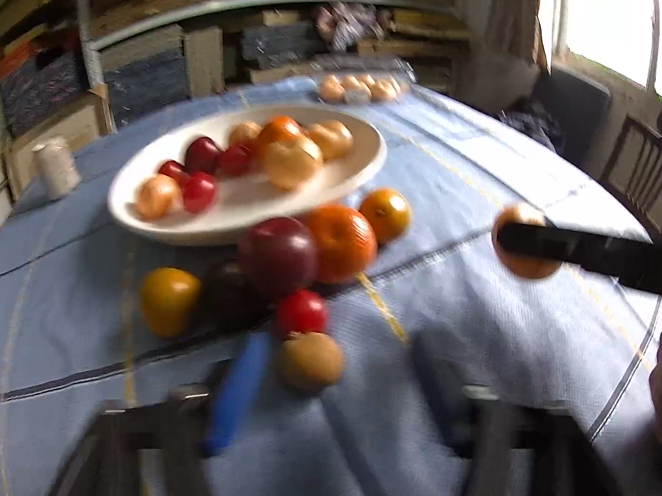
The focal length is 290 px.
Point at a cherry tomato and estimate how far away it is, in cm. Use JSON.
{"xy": [302, 313], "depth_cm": 13.7}
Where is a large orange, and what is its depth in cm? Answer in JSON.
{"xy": [344, 236], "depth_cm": 15.4}
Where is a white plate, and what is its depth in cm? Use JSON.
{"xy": [246, 199], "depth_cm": 22.5}
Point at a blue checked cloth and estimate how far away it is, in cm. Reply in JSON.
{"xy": [352, 469], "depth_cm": 10.3}
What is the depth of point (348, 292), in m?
0.173
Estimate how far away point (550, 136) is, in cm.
89.1
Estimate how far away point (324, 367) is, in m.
0.119
